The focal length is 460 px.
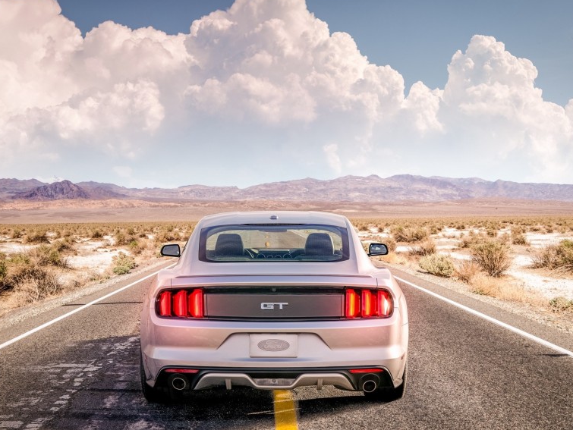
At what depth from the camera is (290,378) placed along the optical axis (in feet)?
10.2

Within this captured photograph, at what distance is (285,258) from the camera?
13.2 ft

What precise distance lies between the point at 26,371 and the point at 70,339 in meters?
1.25

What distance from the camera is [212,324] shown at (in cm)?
313

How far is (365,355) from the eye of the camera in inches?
125

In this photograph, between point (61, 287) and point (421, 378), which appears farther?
point (61, 287)

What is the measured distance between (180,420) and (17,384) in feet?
6.23

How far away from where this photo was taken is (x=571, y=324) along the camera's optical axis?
7.05 meters

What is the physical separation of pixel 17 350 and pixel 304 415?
3.82 metres

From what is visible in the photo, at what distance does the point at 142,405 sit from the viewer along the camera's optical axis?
12.0 feet

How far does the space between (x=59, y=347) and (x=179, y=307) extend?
3.10 meters

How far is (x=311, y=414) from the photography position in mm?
3492

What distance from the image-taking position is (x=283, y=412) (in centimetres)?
353

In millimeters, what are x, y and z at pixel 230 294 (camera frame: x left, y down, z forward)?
(393, 557, 3184)

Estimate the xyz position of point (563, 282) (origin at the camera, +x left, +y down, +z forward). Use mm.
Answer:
(-7803, 1908, 13086)

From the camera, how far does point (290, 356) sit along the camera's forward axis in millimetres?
3100

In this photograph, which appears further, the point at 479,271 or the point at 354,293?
the point at 479,271

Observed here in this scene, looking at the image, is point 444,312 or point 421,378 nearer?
point 421,378

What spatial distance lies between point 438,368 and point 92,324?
189 inches

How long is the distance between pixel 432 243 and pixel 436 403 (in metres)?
17.8

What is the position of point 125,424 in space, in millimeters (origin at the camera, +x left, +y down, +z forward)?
(1167, 1520, 3297)

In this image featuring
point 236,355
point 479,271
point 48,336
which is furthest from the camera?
point 479,271

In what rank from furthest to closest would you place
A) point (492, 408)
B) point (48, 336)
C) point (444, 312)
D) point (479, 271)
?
point (479, 271) > point (444, 312) > point (48, 336) > point (492, 408)
